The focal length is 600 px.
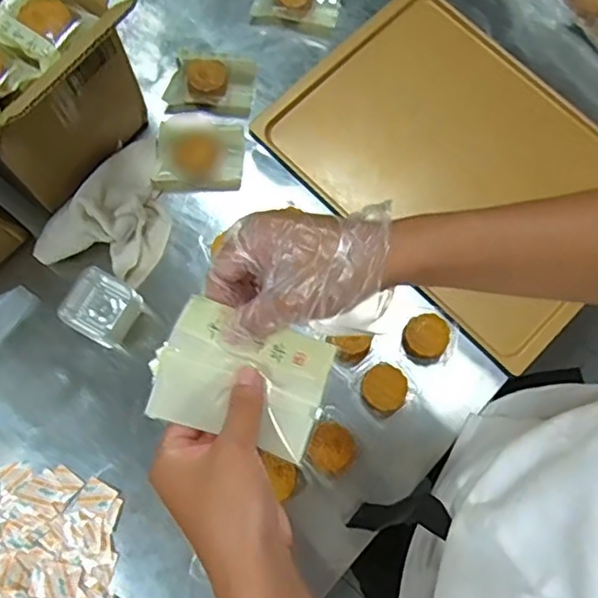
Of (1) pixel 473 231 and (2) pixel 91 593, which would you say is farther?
(2) pixel 91 593

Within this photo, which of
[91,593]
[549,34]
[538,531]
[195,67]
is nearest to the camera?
[538,531]

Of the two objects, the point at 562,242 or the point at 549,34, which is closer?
the point at 562,242

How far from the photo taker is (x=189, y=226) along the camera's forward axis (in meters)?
0.715

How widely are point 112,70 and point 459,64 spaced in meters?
0.435

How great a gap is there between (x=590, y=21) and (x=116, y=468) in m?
0.792

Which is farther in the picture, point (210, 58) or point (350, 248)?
point (210, 58)

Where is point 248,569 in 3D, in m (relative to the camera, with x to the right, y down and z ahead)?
(-0.027, 0.148, 0.330)

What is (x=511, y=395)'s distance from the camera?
0.643 meters

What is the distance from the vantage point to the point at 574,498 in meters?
0.326

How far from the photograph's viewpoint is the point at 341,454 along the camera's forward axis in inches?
24.74

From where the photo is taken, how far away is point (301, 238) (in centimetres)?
36.8

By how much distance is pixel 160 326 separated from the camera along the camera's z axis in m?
0.698

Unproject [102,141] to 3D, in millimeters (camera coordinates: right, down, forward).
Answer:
(-221, -178, 679)

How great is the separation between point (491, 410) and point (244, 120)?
1.479 ft

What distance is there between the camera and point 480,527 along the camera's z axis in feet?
1.204

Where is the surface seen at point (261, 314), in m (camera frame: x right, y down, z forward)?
(-0.024, 0.010, 0.378)

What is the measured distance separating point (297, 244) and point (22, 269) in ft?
1.570

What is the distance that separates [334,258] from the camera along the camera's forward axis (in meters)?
0.358

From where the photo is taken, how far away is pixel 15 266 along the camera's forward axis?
2.348 feet

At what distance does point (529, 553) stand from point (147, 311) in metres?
0.498

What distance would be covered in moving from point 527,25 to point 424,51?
0.148m

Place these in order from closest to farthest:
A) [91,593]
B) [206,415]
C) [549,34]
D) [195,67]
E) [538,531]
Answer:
[538,531], [206,415], [91,593], [195,67], [549,34]
